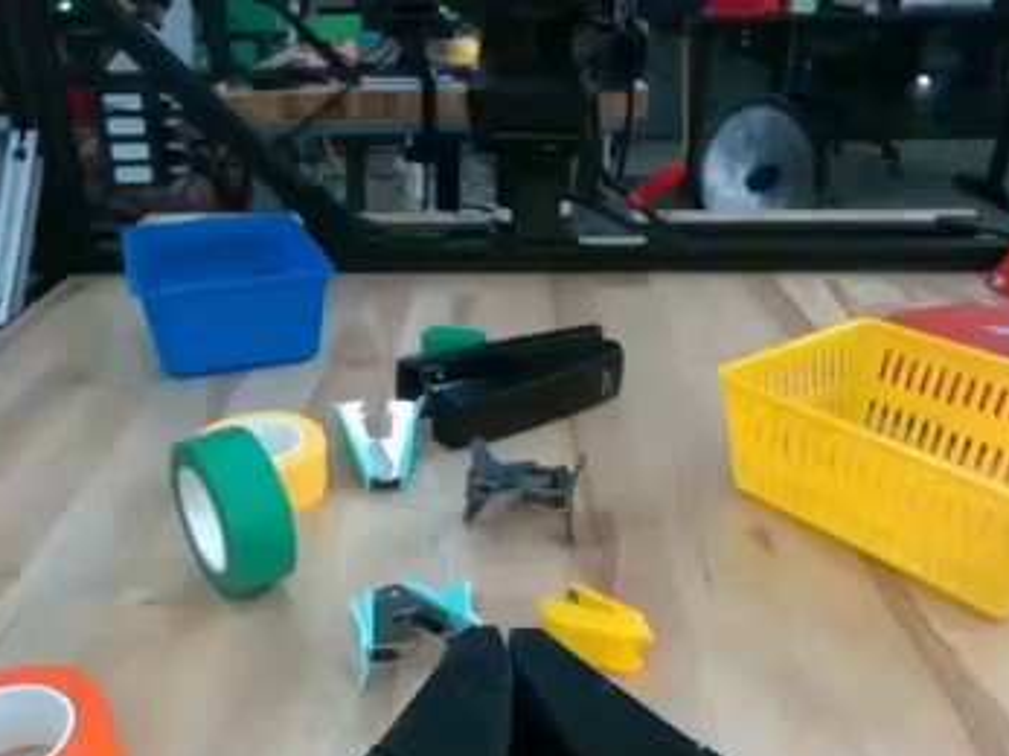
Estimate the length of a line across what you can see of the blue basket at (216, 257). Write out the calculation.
True size ~ 10.0 cm
Edge pixels: (144, 302), (326, 279)
Size in the image = sqrt((326 - 144)**2 + (302 - 279)**2) = 183 px
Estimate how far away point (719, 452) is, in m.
0.461
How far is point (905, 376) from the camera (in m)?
0.440
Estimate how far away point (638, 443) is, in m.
0.469
